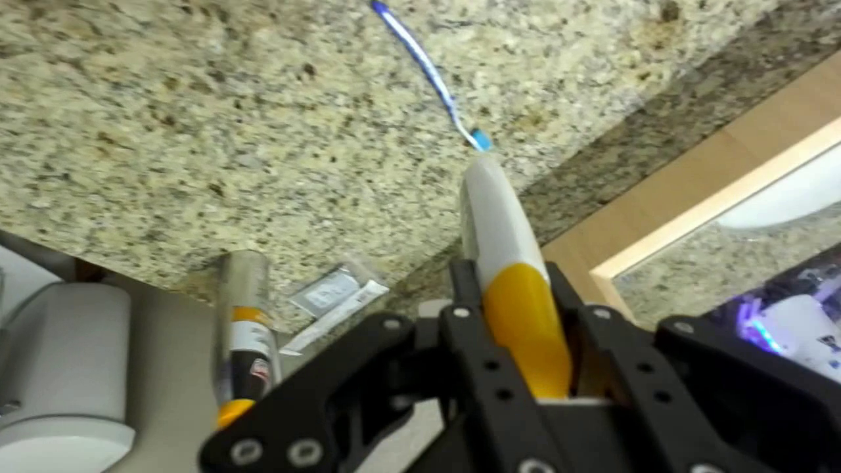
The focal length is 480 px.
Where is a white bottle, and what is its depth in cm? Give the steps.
Location: (496, 217)
Endpoints: (481, 291), (546, 267)
Size in pixels = sqrt((546 - 481)^2 + (291 - 267)^2) = 69 px
True size: about 2.2 cm
Depth = focal length * true size / size in pixels = 480 * 2.2 / 69 = 15.3 cm
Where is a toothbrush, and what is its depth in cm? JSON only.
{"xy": [427, 67], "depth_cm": 41.4}
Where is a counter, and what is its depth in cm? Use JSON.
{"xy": [197, 151], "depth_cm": 43.0}
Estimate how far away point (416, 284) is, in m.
0.608
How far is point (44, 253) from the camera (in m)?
1.127
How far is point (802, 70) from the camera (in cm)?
41.9
